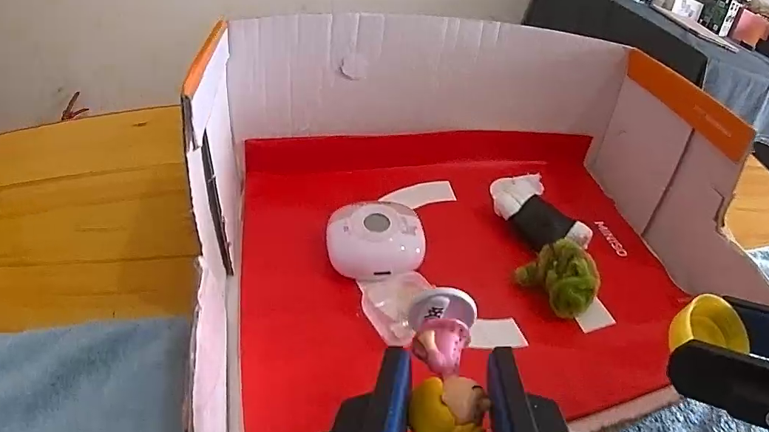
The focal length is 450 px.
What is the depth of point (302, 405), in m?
0.17
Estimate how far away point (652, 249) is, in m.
0.30
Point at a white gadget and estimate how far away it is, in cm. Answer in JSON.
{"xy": [375, 238], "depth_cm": 22.5}
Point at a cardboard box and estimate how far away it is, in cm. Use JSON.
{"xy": [667, 155], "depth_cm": 27.8}
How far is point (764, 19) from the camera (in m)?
1.12
